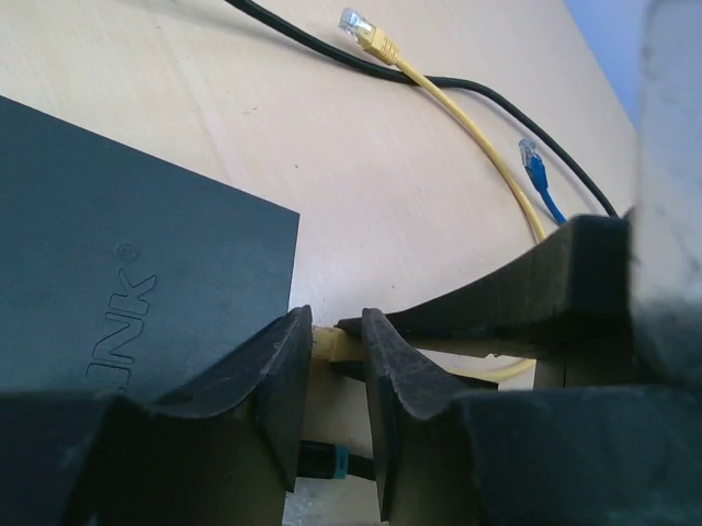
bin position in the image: not in this picture
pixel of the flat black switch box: column 133, row 252
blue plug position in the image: column 534, row 164
